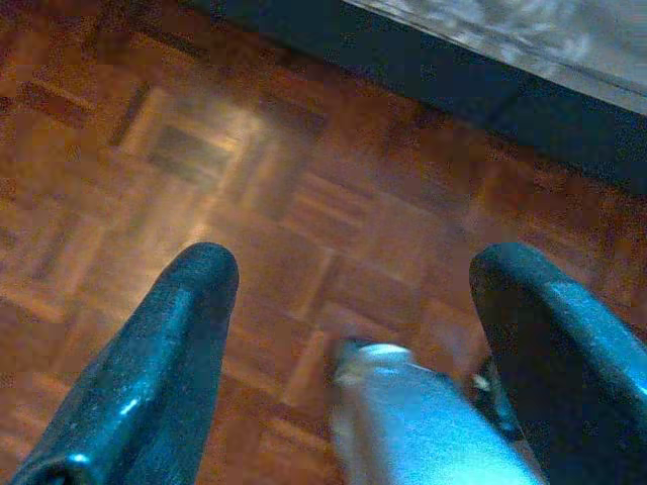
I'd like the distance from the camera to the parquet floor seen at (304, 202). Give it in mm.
694 mm
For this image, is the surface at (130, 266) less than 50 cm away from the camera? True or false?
False
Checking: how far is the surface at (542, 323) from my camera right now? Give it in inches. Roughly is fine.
3 in
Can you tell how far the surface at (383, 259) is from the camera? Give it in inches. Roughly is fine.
27 in
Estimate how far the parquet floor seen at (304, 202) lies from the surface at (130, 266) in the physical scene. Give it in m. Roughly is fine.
0.31 m
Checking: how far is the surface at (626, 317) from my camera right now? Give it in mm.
668 mm
